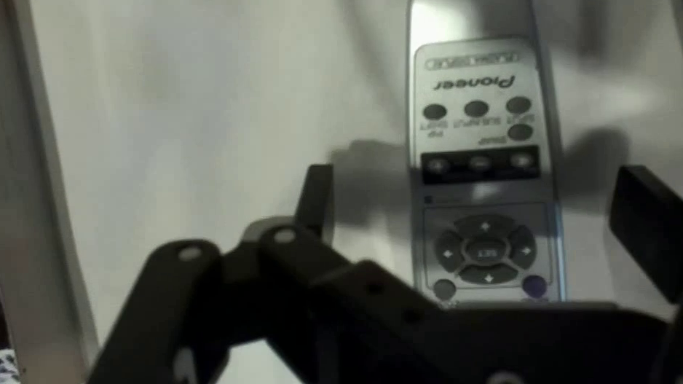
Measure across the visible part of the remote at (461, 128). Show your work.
Actual size: about 4.1 cm
Endpoints: (408, 131), (550, 124)
Size in pixels = sqrt((550 - 408)^2 + (131 - 124)^2) = 142 px
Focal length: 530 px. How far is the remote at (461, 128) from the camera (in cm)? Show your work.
Depth = focal length * actual size / size in pixels = 530 * 4.1 / 142 = 15.3 cm
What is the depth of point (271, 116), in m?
0.182
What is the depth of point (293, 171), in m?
0.185
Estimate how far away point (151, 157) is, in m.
0.190
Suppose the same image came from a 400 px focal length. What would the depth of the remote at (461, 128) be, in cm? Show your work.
Depth = focal length * actual size / size in pixels = 400 * 4.1 / 142 = 11.5 cm
